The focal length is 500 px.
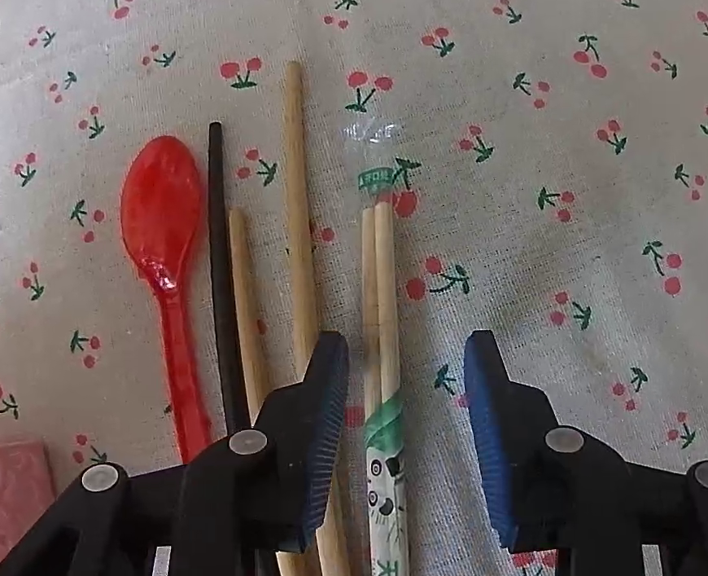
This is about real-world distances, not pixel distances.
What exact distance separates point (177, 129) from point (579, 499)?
0.147 m

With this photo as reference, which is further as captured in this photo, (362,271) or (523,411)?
(362,271)

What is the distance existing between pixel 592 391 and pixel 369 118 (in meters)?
0.106

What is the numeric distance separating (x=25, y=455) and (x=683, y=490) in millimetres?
165

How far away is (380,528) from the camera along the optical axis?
126mm

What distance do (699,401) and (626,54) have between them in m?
0.125

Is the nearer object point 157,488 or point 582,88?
point 157,488

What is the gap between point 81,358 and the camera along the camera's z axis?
138 mm

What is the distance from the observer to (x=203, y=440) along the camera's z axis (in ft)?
0.433

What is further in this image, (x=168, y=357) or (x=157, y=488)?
(x=168, y=357)

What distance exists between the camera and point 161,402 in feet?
0.447

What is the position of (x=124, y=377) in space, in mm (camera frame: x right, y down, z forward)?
(-69, 28, 137)

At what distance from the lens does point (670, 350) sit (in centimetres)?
13.2

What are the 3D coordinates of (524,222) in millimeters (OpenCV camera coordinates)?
(50, -19, 140)

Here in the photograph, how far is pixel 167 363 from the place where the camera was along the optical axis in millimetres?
136

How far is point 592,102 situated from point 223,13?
0.435 ft

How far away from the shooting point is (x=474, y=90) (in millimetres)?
147

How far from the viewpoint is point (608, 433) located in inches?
5.09

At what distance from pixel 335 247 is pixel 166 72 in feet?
0.279

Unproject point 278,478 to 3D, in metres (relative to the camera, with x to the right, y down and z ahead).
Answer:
(-0.013, 0.032, 0.079)

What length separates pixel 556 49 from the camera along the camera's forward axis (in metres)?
0.148
